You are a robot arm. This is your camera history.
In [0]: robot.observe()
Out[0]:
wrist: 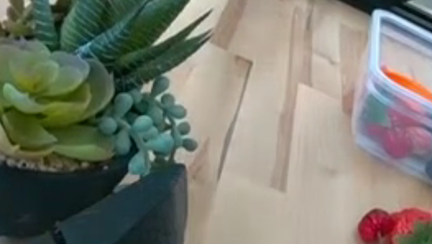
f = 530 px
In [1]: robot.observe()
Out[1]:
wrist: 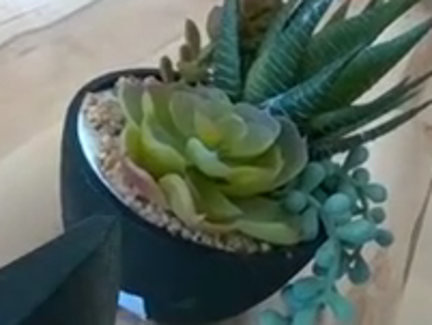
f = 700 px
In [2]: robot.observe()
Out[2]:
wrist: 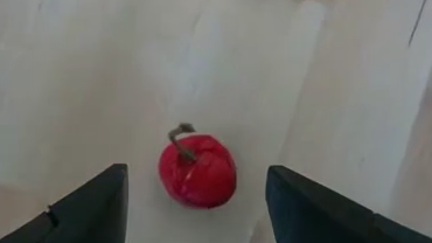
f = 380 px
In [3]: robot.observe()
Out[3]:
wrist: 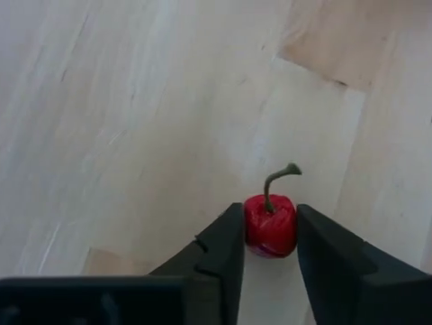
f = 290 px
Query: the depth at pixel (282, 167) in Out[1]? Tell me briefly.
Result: Roughly 22.2cm.
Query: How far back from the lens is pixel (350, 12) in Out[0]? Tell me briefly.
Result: 63.8cm.
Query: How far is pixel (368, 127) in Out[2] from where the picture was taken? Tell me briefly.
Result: 18.5cm.
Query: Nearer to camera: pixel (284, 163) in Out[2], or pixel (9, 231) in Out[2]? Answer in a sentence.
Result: The closer one is pixel (9, 231) in Out[2].
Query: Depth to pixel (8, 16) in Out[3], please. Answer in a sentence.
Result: Its depth is about 13.4cm.
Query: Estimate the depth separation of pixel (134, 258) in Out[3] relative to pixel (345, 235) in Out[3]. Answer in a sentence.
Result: Pixel (134, 258) in Out[3] is farther by 5.1cm.
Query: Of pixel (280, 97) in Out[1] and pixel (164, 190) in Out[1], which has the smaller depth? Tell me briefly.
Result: Should be pixel (164, 190) in Out[1].
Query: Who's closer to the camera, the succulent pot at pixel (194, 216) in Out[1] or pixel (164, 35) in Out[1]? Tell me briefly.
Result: The succulent pot at pixel (194, 216) in Out[1].
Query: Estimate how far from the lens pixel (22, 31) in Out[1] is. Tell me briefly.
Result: Estimated at 37.1cm.
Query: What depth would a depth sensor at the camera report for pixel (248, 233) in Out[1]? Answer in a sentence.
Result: It's 21.5cm away.
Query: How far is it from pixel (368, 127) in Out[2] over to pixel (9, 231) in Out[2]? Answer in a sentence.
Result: It comes to 16.2cm.
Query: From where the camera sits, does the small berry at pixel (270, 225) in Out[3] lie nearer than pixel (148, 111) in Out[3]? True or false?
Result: true
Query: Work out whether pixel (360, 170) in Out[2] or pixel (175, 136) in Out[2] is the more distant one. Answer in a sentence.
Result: Pixel (360, 170) in Out[2] is the farther one.
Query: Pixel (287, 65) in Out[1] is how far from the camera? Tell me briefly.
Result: Close to 23.4cm.
